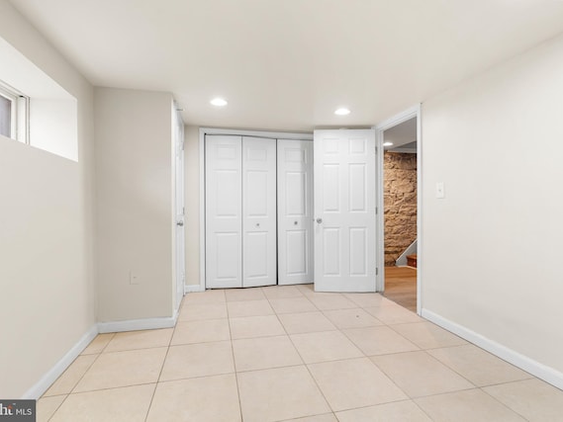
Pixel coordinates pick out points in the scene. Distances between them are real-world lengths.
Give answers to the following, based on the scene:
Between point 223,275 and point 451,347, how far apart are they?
8.92 ft

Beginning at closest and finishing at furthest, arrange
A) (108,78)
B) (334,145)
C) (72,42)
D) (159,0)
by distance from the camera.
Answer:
(159,0) → (72,42) → (108,78) → (334,145)

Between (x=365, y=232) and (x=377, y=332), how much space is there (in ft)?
4.94

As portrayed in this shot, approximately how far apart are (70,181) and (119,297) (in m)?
1.10

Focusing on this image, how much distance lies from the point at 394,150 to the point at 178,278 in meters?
4.47

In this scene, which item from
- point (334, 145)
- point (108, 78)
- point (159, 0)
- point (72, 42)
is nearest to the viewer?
point (159, 0)

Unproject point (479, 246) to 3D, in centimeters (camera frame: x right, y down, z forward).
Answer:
(155, 28, 237)

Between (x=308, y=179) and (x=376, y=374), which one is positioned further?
(x=308, y=179)

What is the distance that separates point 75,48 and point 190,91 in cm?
89

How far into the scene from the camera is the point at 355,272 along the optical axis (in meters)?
3.94

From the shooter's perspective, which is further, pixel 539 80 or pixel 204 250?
pixel 204 250

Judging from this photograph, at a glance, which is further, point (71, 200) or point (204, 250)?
point (204, 250)

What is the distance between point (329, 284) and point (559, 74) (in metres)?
2.95

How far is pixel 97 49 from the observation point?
6.58 feet

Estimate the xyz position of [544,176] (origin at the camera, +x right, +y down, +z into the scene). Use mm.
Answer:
(1652, -217, 1904)

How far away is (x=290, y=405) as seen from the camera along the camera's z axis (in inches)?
66.0

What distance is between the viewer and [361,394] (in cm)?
177

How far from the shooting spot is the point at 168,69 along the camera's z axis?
228 cm

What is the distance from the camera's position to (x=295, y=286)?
4.25 m

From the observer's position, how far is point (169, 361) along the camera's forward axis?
2.18 meters

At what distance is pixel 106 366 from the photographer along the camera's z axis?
212 cm

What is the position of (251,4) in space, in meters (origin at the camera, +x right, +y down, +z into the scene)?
(-0.15, -1.04, 1.54)

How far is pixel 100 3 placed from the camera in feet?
5.04
